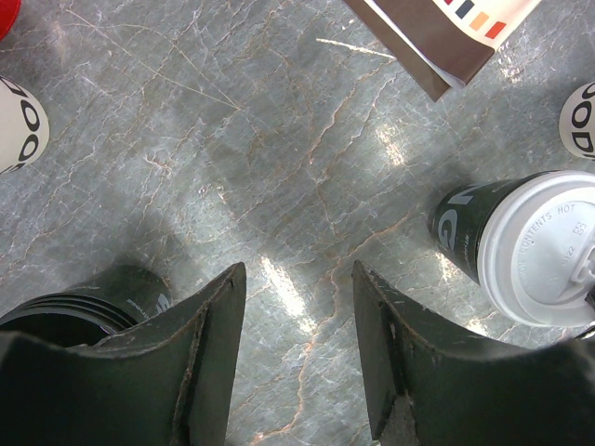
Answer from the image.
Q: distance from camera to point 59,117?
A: 25.4 centimetres
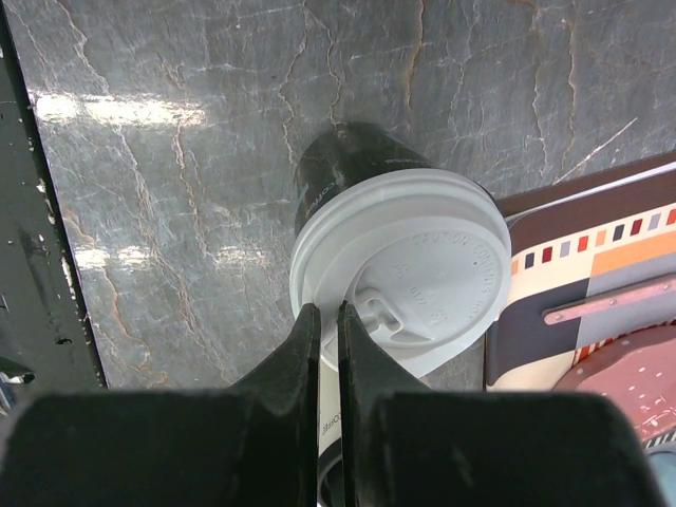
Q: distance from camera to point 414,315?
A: 16.0 centimetres
